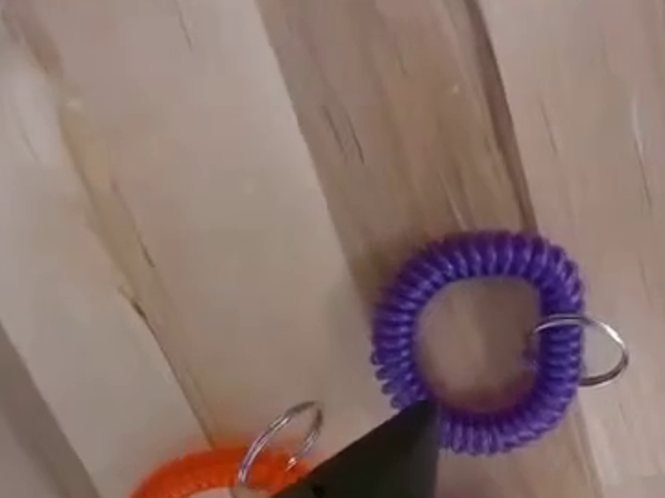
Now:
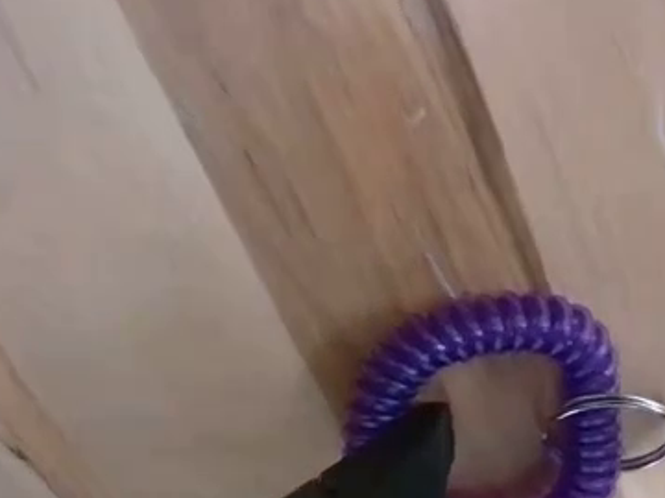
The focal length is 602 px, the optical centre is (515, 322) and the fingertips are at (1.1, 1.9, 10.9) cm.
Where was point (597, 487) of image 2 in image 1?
[561, 390]
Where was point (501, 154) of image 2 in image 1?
[511, 125]
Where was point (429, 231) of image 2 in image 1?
[452, 178]
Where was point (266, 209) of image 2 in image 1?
[336, 152]
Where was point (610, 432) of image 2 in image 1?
[574, 346]
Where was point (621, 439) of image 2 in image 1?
[583, 353]
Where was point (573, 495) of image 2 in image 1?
[542, 395]
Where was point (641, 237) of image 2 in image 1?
[613, 199]
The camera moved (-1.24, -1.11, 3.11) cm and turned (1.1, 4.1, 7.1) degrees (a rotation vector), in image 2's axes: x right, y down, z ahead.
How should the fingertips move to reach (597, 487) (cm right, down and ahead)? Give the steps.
Same point in image 1: (561, 390)
Lens distortion: small
With the camera's turn undone = (561, 390) rotated by (-1.1, -4.1, -7.1) degrees = (527, 398)
Parallax in y = 398 - 487 = -89 px
Pixels from centre = 398 - 322 = 76 px
Depth = (focal length · move down - pixels from centre · move ahead) / parallax = (602 · (-1.11) - 76 · 3.11) / (-89) = (-668.22 - 236.36) / (-89) = -904.58 / (-89) = 10.2 cm
Right of the camera = (x - centre x) · depth / focal length = (597 - 515) · 10.2 / 602 = 1.4 cm
Down from the camera = (y - centre y) · depth / focal length = (487 - 322) · 10.2 / 602 = 2.8 cm
Offset = (right, down, depth) - fingertips = (1.4, 2.8, 10.2) - (1.1, 1.9, 10.9) = (0.3, 0.9, -0.7) cm
If I closed now, would that point be between the fingertips? yes
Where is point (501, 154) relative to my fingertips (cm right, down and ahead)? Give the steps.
Same point in image 1: (511, 125)
Lens distortion: small
With the camera's turn undone = (511, 125) rotated by (-1.1, -4.1, -7.1) degrees = (444, 142)
Parallax in x = 444 - 501 = -57 px
Pixels from centre = 444 - 515 = -71 px
Depth = (focal length · move right - pixels from centre · move ahead) / parallax = (602 · (-1.24) - (-71) · 3.11) / (-57) = (-746.48 - (-220.81)) / (-57) = -525.67 / (-57) = 9.2 cm
Right of the camera = (x - centre x) · depth / focal length = (501 - 515) · 9.2 / 602 = -0.2 cm
Down from the camera = (y - centre y) · depth / focal length = (154 - 322) · 9.2 / 602 = -2.6 cm
Offset = (right, down, depth) - fingertips = (-0.2, -2.6, 9.2) - (1.1, 1.9, 10.9) = (-1.3, -4.5, -1.7) cm
If I closed now, would that point be between the fingertips? no
